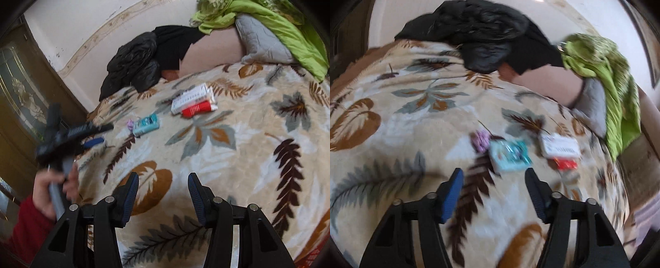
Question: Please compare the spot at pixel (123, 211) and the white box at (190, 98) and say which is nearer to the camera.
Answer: the spot at pixel (123, 211)

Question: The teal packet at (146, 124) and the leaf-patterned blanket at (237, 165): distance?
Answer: roughly 24.0cm

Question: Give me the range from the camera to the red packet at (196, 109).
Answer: roughly 27.4cm

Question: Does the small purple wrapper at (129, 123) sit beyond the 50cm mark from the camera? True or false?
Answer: false

